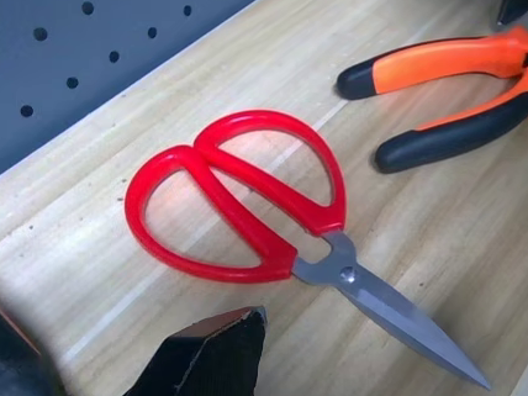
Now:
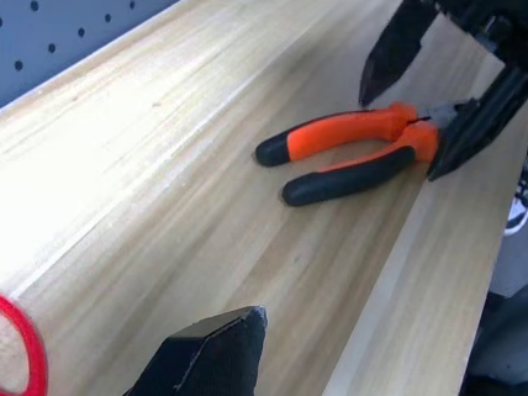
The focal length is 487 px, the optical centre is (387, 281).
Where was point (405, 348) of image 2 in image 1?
out of view
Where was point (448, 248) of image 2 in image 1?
out of view
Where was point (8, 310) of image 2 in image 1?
[308, 141]
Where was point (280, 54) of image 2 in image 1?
out of view
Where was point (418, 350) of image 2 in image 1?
out of view
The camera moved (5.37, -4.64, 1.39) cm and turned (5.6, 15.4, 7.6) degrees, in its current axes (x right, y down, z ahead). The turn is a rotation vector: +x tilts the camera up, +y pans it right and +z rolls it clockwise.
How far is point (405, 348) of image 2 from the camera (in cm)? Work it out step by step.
Same point in image 1: out of view, so can't triangulate
Estimated depth ≈ 23.1 cm
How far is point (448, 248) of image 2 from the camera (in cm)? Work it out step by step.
Same point in image 1: out of view, so can't triangulate
Estimated depth ≈ 27.3 cm
